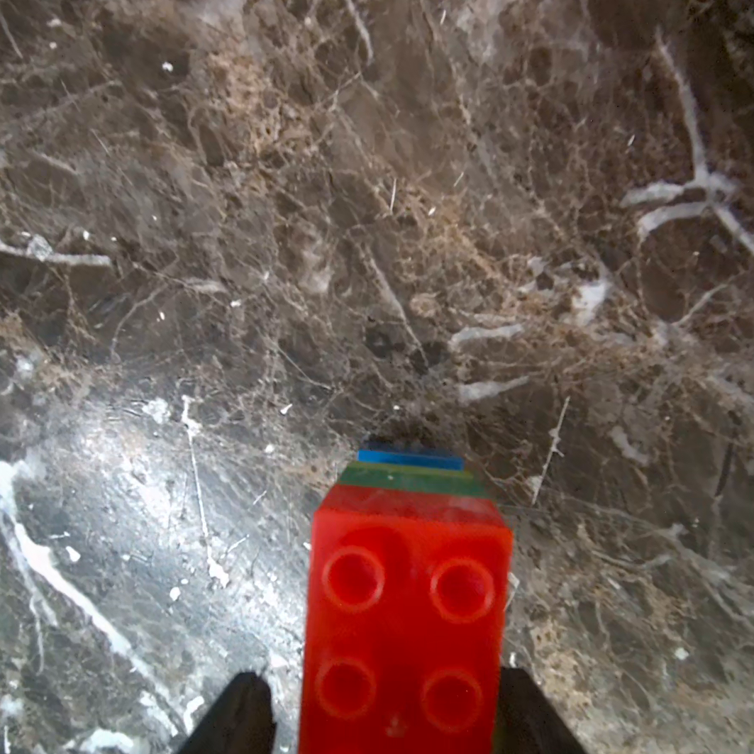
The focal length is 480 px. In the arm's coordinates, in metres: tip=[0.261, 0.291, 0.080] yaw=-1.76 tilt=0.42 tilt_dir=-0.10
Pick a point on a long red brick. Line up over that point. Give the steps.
Long red brick: pixel (401, 736)
Going straight down, the gripper lands at: (382, 695)
Gap right in the image ≈ 0.004 m
Gap up in the image ≈ 0.007 m, after correcting for the viewing angle (in raw pixels, the point is below the landing spot)
Image right, in the arm's axes = (cos(yaw), sin(yaw)) = (cos(-1.76), sin(-1.76)) = (-0.188, -0.982)
Image up, in the arm's axes = (-sin(yaw), cos(yaw)) = (0.982, -0.188)
Move = gap right × image right + gap up × image up = 0.004 × (-0.188, -0.982) + 0.007 × (0.982, -0.188) = (0.006, -0.005) m
Target = tip + move = (0.261, 0.291) + (0.006, -0.005) = (0.267, 0.286) m
Length of the move = √(0.006² + (-0.005)²) = 0.008 m
Lined up to begin with (within 0.02 m)? 0.008 < 0.02, so yes
